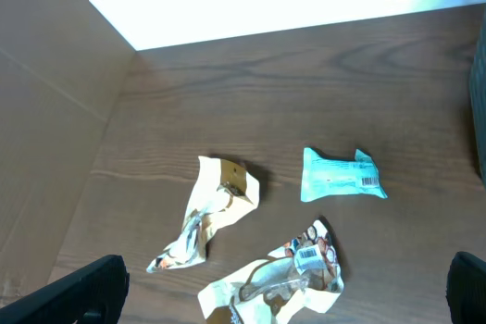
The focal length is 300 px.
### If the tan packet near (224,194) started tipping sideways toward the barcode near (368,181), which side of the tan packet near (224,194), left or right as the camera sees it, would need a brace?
right

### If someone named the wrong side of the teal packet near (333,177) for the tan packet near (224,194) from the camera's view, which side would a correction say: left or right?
left

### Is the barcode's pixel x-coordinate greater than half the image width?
yes

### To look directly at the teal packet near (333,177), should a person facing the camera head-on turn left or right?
left

